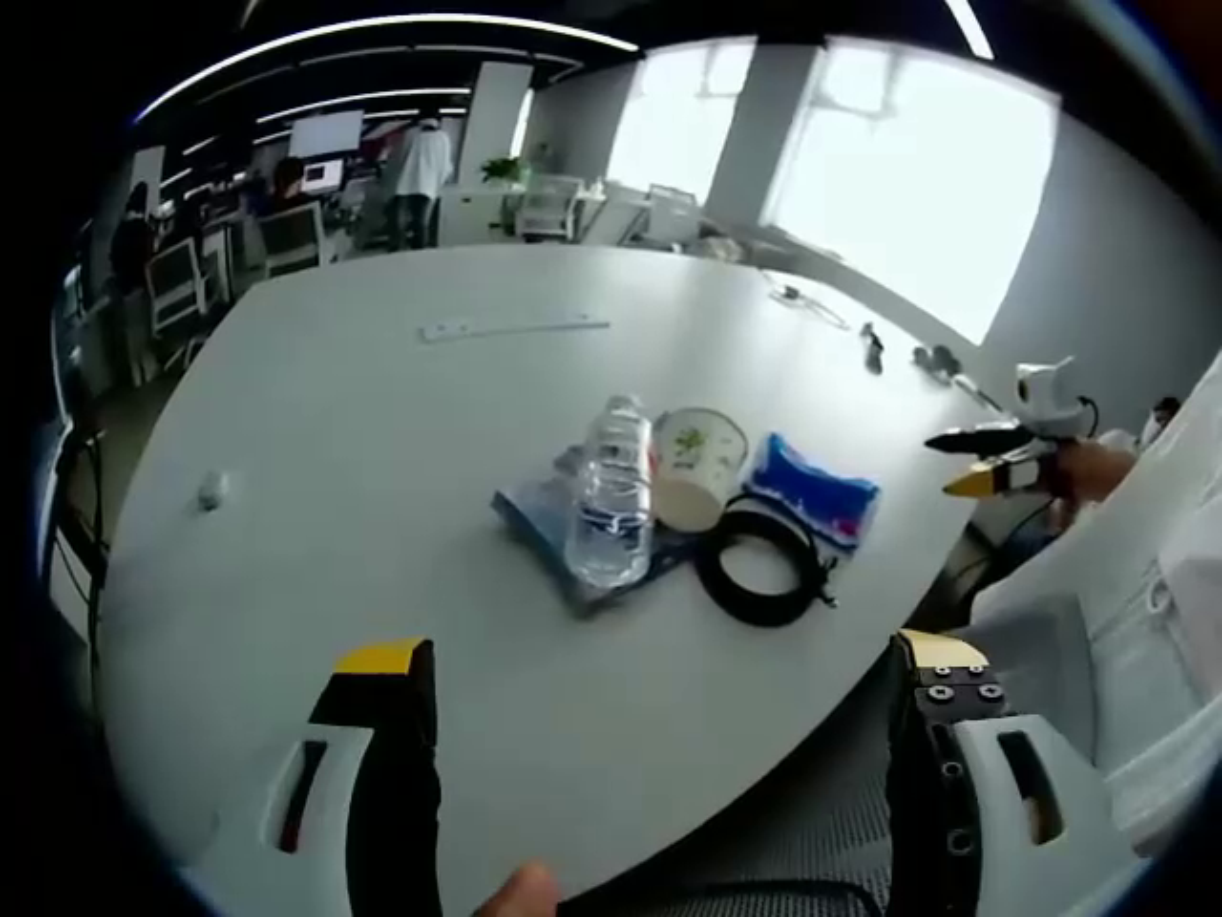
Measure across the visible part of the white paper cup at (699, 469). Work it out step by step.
True size ≈ 9.5 cm
Endpoints: (697, 530), (701, 410)
Apparent size = sqrt((701 - 697)^2 + (530 - 410)^2) = 120 px
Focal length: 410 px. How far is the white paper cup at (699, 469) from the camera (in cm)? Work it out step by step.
Distance = focal length * true size / apparent size = 410 * 9.5 / 120 = 32.5 cm
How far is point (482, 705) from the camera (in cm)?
18.7
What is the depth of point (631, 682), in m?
0.222
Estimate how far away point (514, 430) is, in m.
0.369
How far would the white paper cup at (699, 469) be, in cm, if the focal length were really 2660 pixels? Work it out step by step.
Distance = focal length * true size / apparent size = 2660 * 9.5 / 120 = 210.6 cm
